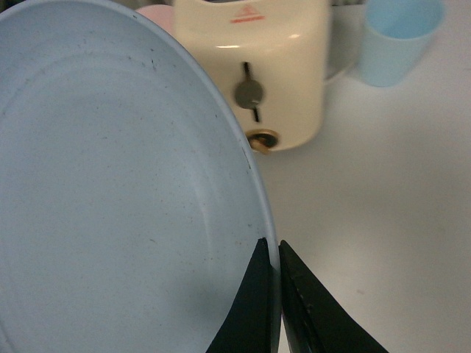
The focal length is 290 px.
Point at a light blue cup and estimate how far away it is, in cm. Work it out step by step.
Location: (383, 51)
Edge pixels: (363, 37), (426, 45)
Size in the image = sqrt((426 - 363)^2 + (45 - 37)^2) = 64 px
Physical size: about 6.0 cm
Depth = focal length * physical size / size in the image = 290 * 6.0 / 64 = 27.2 cm
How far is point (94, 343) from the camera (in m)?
0.149
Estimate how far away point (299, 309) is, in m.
0.071
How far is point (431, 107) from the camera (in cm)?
33.7
